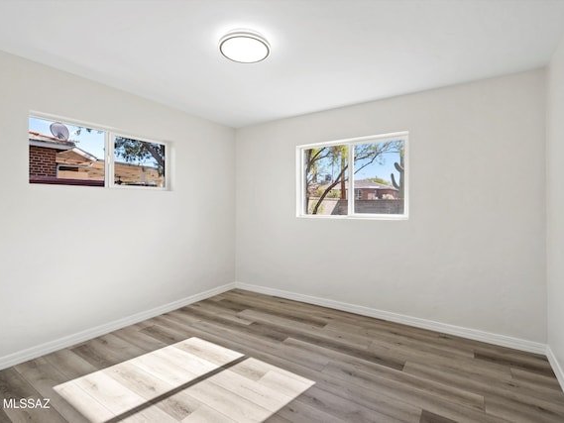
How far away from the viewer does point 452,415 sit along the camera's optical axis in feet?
6.16

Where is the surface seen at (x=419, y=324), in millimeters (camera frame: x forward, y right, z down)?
(3248, 1525, 1251)

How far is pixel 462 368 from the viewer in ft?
7.99

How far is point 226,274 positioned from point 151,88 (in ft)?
9.31

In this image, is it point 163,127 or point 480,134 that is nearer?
point 480,134

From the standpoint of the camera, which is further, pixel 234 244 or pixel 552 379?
pixel 234 244

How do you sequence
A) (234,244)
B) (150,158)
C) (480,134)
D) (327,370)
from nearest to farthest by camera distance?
(327,370)
(480,134)
(150,158)
(234,244)

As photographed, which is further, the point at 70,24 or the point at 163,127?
the point at 163,127

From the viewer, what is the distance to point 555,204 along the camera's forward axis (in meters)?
2.38

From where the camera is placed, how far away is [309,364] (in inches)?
98.4

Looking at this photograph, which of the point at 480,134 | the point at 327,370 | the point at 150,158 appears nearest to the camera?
the point at 327,370

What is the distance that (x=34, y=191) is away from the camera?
2594 millimetres

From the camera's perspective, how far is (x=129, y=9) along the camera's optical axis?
1.91 m

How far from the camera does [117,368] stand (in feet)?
7.94

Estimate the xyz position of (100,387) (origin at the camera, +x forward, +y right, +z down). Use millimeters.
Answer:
(2147, -1336, 1299)

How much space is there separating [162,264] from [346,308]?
242 centimetres

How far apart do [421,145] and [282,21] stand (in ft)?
6.70

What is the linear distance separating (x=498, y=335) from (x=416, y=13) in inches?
115

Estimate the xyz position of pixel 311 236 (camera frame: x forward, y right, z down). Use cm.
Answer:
(406, 41, 34)

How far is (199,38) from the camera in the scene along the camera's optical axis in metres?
2.22

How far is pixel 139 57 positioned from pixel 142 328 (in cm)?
274

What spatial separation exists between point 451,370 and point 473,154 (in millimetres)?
2033

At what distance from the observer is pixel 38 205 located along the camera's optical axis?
262cm
